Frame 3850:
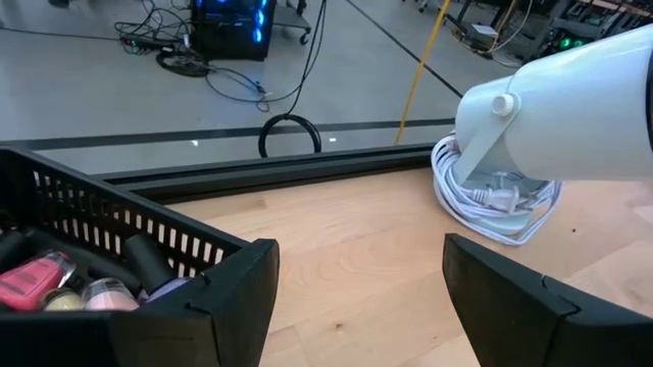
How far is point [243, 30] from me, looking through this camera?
2.07 metres.
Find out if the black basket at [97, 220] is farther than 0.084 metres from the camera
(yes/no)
yes
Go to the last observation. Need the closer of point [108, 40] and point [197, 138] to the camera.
Point [197, 138] is the nearer one.
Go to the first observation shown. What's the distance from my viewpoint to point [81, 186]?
It's 0.17 metres away.
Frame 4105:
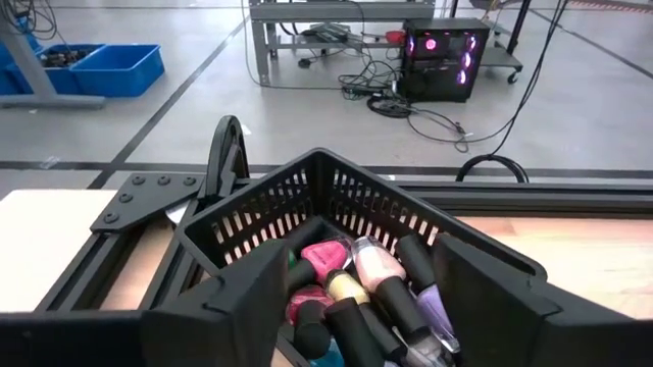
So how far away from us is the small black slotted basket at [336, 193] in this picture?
0.23 metres, roughly.
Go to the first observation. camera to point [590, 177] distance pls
0.25 metres from the camera.
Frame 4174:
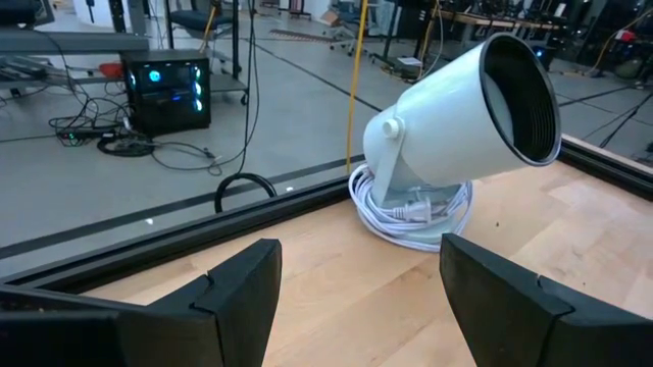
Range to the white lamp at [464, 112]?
That's 0.24 metres.
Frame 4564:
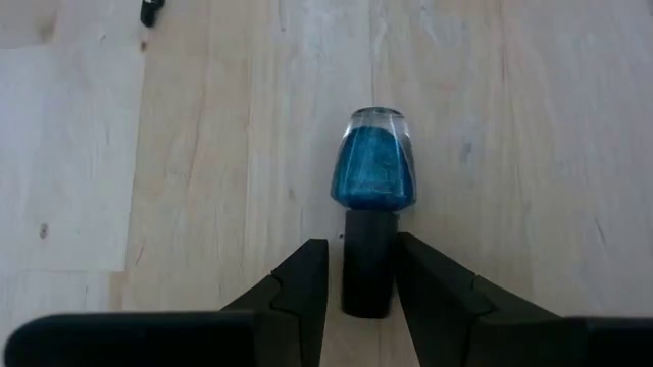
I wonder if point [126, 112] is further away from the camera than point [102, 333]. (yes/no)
yes
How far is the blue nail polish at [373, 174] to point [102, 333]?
Somewhere around 0.07 metres.
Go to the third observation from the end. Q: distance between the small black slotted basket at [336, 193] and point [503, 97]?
Around 2.41 metres.
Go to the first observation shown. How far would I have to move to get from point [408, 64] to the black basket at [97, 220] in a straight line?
Close to 3.04 metres.
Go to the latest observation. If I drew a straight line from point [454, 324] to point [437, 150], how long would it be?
About 0.06 metres apart.
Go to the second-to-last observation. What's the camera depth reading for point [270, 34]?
Depth: 4.87 metres.
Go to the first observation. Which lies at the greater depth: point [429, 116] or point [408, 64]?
point [408, 64]
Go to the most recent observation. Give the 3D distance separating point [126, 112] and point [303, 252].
Best guess: 0.10 metres.
